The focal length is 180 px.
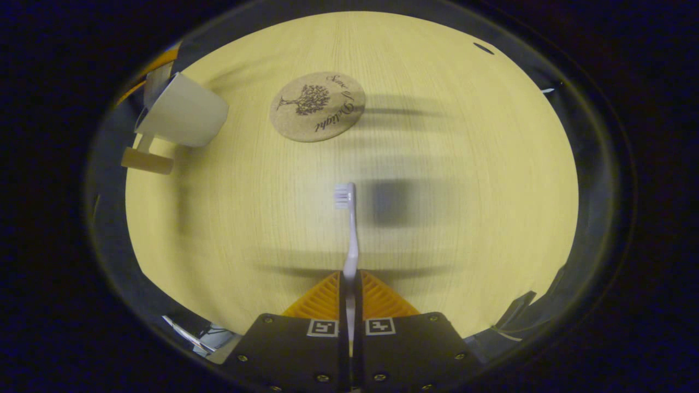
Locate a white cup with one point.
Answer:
(182,113)

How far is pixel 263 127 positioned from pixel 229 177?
65 mm

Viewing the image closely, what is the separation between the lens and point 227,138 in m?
0.149

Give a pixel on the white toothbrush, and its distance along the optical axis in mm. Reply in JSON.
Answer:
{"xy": [350, 229], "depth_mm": 141}

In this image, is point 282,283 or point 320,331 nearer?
point 320,331

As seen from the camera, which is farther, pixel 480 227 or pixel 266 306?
pixel 266 306

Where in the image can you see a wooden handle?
(146, 161)

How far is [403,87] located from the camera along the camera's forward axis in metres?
0.127

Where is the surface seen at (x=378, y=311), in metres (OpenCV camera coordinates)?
(0.019, 0.063, 0.086)

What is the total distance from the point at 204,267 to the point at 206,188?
11.3 cm

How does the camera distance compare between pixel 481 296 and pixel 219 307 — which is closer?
pixel 481 296

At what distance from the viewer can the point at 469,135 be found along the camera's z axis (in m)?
0.123

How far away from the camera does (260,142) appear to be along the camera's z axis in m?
0.146

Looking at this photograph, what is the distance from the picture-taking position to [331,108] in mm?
136

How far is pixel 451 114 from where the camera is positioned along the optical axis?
0.123 m

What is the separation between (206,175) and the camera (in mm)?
155

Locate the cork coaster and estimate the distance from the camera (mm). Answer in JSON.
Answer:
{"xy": [317, 106], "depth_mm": 137}

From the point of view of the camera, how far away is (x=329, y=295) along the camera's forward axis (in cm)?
10.7

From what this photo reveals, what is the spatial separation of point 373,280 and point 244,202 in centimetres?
13.6

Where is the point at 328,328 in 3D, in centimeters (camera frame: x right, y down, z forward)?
(-0.8, 6.0, 6.6)

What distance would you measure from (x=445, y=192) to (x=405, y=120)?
7.8 cm
